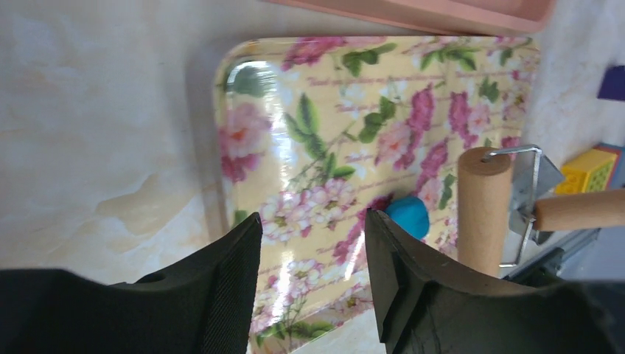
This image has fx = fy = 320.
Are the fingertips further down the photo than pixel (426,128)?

Yep.

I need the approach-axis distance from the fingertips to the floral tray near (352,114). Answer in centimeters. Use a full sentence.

In the gripper's forward direction, the gap from the tips to the floral tray near (352,114) measures 8.3 cm.

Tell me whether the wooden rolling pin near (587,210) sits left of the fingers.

Nope.

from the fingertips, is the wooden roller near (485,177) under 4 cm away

Nope.

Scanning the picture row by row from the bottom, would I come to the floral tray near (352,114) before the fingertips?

Nope.

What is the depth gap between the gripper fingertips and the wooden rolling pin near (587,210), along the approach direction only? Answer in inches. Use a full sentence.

The approach depth from the fingertips to the wooden rolling pin near (587,210) is about 1.2 in.

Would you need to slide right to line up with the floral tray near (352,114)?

Yep.

